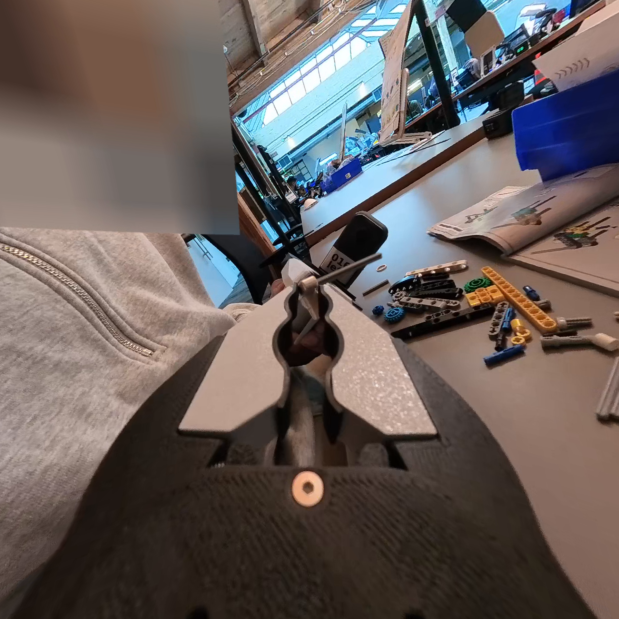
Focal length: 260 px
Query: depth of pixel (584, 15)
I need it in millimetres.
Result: 1512 millimeters
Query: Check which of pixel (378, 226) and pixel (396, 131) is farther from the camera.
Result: pixel (396, 131)
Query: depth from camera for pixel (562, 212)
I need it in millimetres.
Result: 241 millimeters
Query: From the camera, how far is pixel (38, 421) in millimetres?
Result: 123 millimeters
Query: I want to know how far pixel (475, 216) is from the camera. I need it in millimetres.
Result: 365 millimeters
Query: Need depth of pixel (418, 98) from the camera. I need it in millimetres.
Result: 4344 millimeters
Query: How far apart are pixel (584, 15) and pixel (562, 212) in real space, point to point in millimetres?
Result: 2472 millimeters
